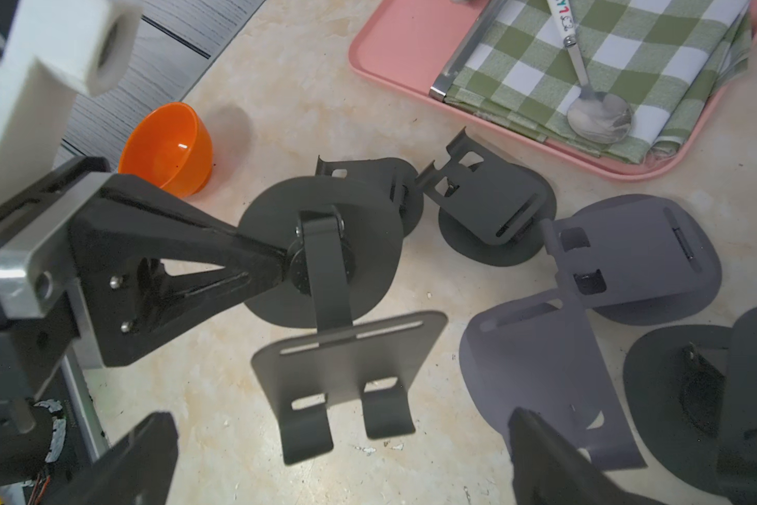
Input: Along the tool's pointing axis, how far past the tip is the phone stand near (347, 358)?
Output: 0.026 m.
